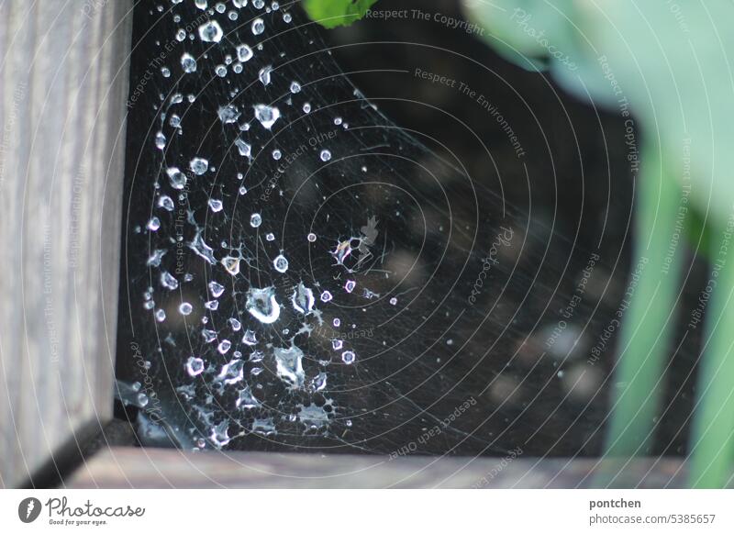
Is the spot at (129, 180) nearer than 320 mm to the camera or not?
Yes.
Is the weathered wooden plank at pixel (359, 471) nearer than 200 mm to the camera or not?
No.
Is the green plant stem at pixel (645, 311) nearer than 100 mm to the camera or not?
No.
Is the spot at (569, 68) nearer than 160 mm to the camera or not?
No.
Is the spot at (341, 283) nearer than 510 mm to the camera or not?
Yes.
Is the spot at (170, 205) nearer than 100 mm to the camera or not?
No.
